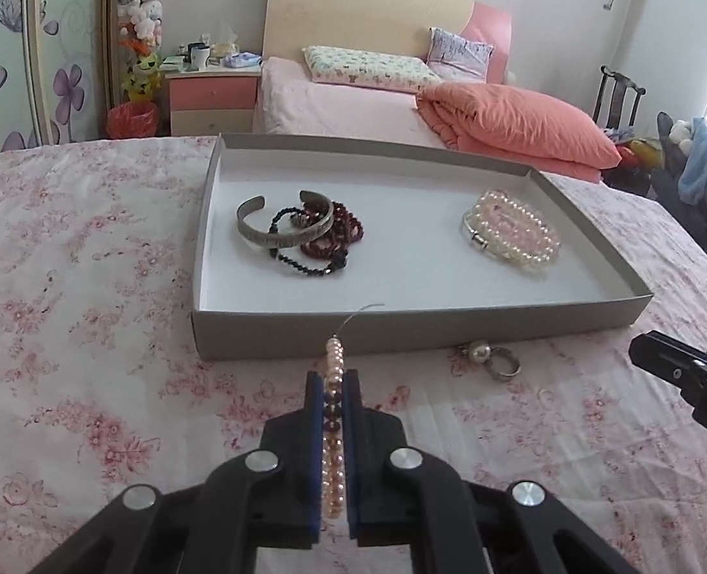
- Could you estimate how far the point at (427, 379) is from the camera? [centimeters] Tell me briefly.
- 20.2 centimeters from the camera.
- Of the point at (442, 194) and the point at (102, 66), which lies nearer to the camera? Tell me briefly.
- Closer: the point at (442, 194)
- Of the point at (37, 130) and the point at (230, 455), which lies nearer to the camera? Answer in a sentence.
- That's the point at (230, 455).
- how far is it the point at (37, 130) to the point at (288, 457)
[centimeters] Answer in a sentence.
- My estimate is 163.9 centimeters.
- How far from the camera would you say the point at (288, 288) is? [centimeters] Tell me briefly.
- 23.1 centimeters from the camera.
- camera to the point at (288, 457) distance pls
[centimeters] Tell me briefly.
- Approximately 7.8 centimeters.
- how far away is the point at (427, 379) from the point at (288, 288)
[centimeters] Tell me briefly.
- Approximately 9.5 centimeters.
